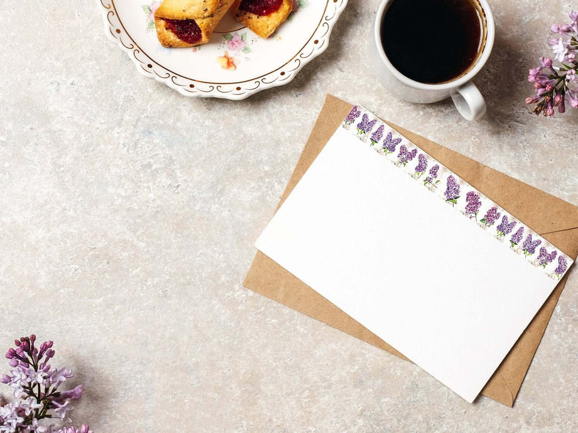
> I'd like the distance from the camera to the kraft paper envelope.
51.1 cm
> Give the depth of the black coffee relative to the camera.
48.0 cm
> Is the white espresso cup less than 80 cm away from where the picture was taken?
Yep
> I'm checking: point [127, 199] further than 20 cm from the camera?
Yep
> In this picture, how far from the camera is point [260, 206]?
51.4 cm
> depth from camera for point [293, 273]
51.1 cm
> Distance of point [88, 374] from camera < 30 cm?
Nope
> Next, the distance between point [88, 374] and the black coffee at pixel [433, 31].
27.3 cm
